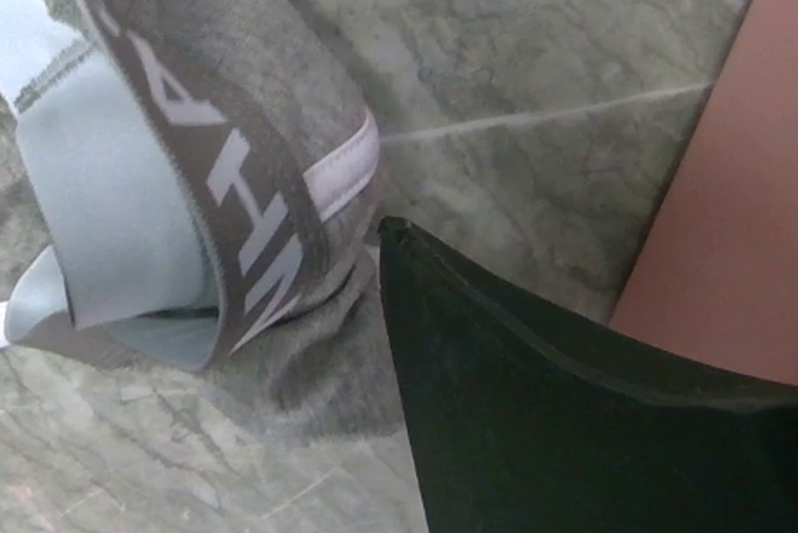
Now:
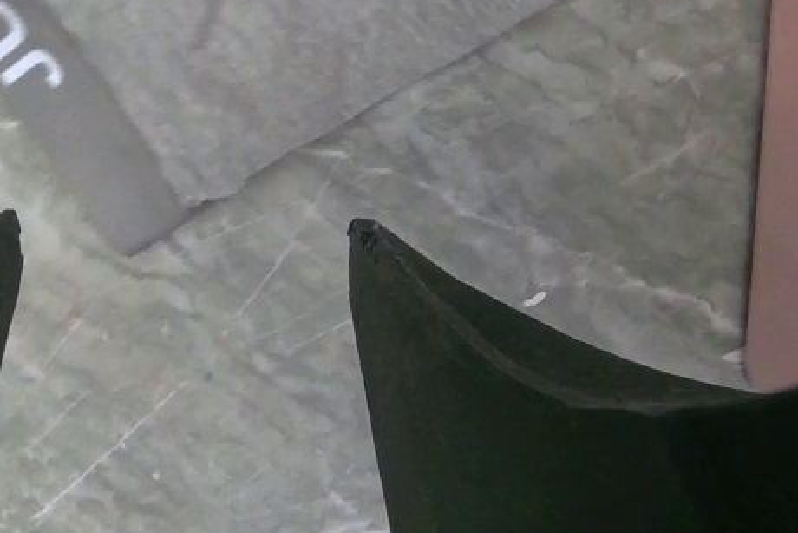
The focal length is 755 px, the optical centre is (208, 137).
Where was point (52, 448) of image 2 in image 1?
out of view
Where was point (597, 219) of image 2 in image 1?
hidden
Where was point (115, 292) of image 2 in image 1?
[140, 472]
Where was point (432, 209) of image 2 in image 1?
hidden
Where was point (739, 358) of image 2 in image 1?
out of view
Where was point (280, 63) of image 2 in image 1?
hidden
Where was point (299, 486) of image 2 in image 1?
out of view
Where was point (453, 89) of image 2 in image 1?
hidden
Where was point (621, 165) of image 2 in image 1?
hidden
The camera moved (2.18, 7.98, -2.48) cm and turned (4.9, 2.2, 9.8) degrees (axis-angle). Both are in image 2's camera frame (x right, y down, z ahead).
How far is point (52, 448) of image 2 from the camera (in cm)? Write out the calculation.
Match in image 1: out of view, so can't triangulate
Depth by eye ≈ 28.2 cm
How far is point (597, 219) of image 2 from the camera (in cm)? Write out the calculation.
Match in image 1: hidden, so can't triangulate
Depth by eye ≈ 24.4 cm
